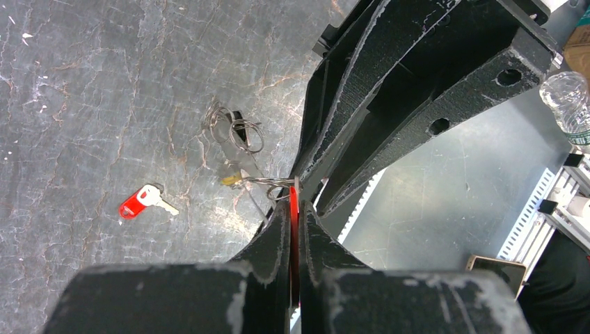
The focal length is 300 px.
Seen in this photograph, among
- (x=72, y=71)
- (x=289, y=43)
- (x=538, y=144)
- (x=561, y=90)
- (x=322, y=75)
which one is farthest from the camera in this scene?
(x=538, y=144)

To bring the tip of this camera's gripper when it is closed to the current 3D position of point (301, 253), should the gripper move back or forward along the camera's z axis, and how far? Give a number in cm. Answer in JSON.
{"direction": "back", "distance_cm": 6.6}

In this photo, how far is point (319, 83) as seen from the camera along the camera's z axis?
18.2cm

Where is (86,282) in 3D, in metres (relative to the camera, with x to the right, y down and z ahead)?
(-0.023, 0.013, 0.032)

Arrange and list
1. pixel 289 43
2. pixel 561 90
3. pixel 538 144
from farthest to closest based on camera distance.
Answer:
pixel 538 144 → pixel 561 90 → pixel 289 43

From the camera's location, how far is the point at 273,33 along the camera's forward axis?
39.1cm

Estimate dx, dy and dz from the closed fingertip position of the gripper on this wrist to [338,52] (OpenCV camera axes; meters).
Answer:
(0.022, -0.079, 0.008)

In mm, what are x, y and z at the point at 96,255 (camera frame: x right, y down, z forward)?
(-248, 106, 363)

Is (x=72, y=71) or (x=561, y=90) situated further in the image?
(x=561, y=90)

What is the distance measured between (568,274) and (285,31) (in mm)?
847

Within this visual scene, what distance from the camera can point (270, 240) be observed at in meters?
0.092

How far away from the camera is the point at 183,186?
0.384 metres

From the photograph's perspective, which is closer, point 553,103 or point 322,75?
point 322,75

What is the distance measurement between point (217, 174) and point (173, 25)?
0.610 feet

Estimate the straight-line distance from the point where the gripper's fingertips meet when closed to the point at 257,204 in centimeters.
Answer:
28.0

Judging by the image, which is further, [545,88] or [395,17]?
[545,88]

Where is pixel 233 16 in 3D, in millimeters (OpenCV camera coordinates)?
(-83, -188, 372)

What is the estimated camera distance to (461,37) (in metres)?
0.121

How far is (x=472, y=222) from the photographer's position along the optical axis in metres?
0.564

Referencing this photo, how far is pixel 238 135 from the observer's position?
0.397 m

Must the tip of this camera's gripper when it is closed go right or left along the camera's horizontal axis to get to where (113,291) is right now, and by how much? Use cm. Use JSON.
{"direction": "left", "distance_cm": 1.8}

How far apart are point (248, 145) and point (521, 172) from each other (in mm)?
539

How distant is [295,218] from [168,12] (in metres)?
0.342

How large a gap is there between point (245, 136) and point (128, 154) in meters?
0.141

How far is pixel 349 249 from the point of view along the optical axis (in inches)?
18.93

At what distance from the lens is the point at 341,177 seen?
6.42 inches

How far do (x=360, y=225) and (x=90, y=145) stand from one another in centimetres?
38.2
